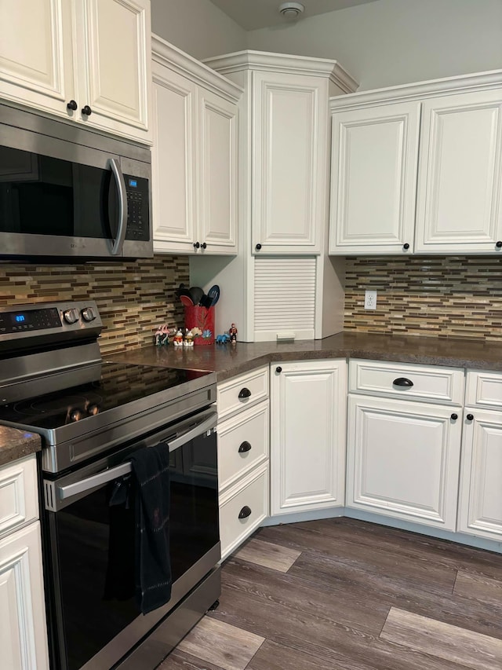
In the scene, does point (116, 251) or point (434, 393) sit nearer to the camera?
point (116, 251)

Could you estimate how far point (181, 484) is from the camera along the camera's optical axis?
5.59 feet

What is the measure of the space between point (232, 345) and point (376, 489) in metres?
1.01

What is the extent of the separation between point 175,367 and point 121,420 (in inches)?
22.4

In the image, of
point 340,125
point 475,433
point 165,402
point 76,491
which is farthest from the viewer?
point 340,125

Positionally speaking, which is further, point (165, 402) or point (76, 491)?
point (165, 402)

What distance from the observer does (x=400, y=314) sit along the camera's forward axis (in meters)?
2.96

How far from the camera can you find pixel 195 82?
224cm

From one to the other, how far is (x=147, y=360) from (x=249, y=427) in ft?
1.77

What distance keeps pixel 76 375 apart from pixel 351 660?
1.35 m

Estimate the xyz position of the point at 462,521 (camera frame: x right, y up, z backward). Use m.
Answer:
(0.97, -0.85, -2.33)

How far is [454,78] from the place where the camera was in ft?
7.85

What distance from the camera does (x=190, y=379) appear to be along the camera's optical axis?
1.78 m

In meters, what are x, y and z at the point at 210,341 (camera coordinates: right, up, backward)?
(-0.21, -0.03, -2.61)

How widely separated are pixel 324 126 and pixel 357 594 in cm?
221

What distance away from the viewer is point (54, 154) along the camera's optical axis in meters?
1.52

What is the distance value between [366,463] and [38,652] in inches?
66.3

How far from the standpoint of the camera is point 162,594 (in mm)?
1518

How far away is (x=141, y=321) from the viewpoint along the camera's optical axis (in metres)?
2.46

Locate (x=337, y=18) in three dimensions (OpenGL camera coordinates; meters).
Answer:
(0.51, 1.85, -2.98)

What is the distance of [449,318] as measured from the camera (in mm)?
2828

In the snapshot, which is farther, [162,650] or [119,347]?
[119,347]

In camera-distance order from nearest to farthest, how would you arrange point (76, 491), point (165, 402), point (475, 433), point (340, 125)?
point (76, 491)
point (165, 402)
point (475, 433)
point (340, 125)
